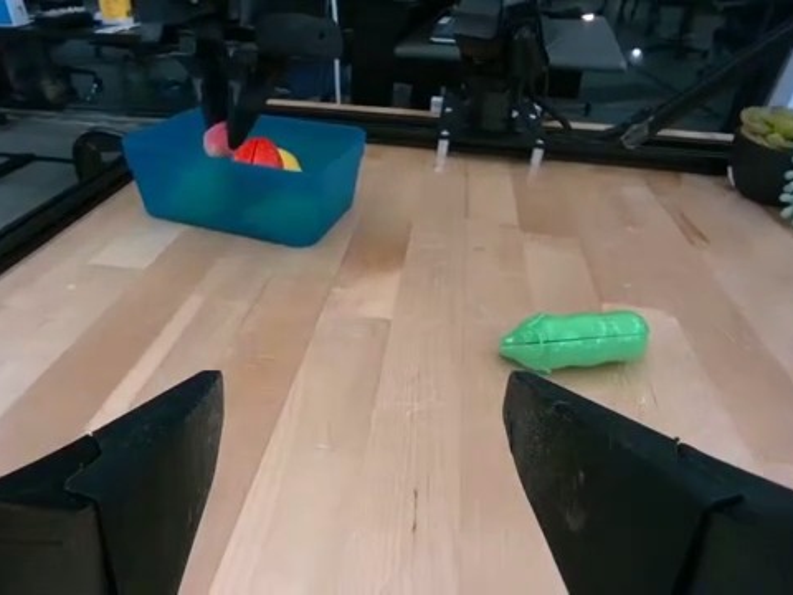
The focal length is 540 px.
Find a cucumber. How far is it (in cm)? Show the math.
Pixel: (554, 341)
Opposite edges: (501, 344), (647, 338)
Apparent span = √((647 - 501)² + (344 - 338)²) = 146 px
Physical span ≈ 8.3 cm
Distance = focal length × physical span / apparent span = 540 × 8.3 / 146 = 30.7 cm
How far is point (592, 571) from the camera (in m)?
0.078
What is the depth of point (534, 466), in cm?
9.4
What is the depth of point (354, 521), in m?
0.228
